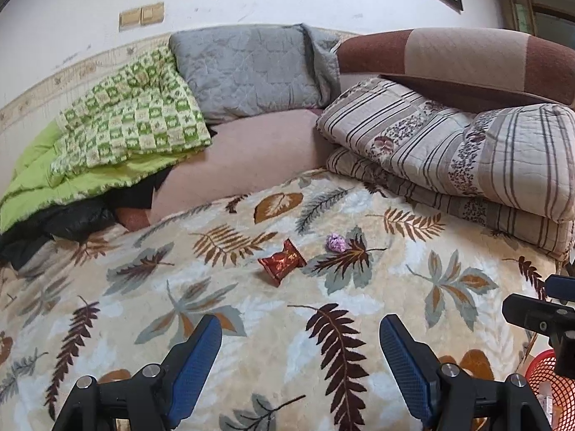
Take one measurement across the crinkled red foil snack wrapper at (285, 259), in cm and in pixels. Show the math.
Physical size: about 6.2 cm
Edges: (267, 273), (298, 250)
Size in pixels = sqrt((298 - 267)^2 + (273 - 250)^2) = 39 px
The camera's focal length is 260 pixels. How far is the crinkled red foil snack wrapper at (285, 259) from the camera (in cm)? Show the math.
Distance = focal length * physical size / size in pixels = 260 * 6.2 / 39 = 41.3 cm
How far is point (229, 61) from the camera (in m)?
0.626
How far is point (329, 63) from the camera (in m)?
0.731
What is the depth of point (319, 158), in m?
0.795
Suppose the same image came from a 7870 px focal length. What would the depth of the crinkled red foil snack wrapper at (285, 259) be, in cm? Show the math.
Distance = focal length * physical size / size in pixels = 7870 * 6.2 / 39 = 1251.1 cm
